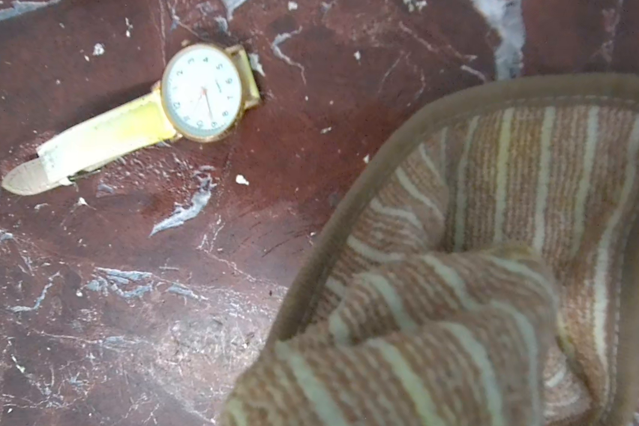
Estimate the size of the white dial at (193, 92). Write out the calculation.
Actual size: about 3.0 cm
Opposite edges: (161, 92), (241, 92)
Size in pixels = 241 - 161 = 80 px
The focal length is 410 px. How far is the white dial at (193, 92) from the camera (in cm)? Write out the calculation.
Depth = focal length * actual size / size in pixels = 410 * 3.0 / 80 = 15.4 cm
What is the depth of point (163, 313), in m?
0.185
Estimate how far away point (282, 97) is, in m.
0.151
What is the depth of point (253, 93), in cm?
14.9
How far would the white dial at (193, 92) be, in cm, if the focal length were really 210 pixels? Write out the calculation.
Depth = focal length * actual size / size in pixels = 210 * 3.0 / 80 = 7.9 cm
